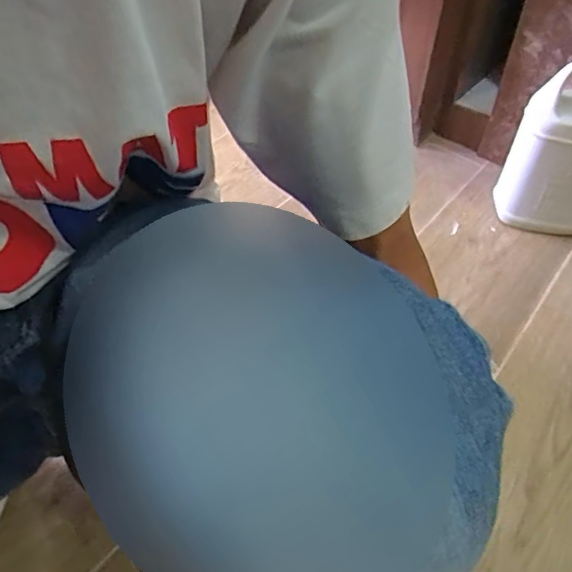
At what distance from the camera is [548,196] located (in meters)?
0.833

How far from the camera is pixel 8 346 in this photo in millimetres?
332

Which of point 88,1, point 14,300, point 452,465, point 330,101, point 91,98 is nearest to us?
point 452,465

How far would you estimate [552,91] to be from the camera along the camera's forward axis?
2.244 feet

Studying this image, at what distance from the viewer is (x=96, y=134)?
21.8 centimetres

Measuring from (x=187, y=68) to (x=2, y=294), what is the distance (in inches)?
7.25

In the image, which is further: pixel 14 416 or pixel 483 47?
pixel 483 47

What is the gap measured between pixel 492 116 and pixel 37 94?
2.837 ft

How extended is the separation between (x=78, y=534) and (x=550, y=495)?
1.589 feet

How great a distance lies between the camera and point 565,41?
0.760m

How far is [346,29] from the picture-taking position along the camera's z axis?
21.1 centimetres

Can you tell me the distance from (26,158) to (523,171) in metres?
0.729

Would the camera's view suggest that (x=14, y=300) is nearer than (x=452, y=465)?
No

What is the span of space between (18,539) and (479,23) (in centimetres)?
98.0

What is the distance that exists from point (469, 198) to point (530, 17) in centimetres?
29.1

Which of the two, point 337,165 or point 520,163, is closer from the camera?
point 337,165

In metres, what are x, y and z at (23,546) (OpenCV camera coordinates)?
(-0.242, 0.242, 0.510)

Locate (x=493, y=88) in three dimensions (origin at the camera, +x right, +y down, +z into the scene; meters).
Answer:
(0.364, -0.345, 0.889)

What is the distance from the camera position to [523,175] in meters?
0.778

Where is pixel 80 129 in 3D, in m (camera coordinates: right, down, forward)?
(-0.081, -0.063, 0.217)

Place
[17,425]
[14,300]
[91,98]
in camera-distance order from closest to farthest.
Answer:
1. [91,98]
2. [14,300]
3. [17,425]

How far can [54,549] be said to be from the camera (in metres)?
0.506

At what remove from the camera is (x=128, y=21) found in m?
0.184
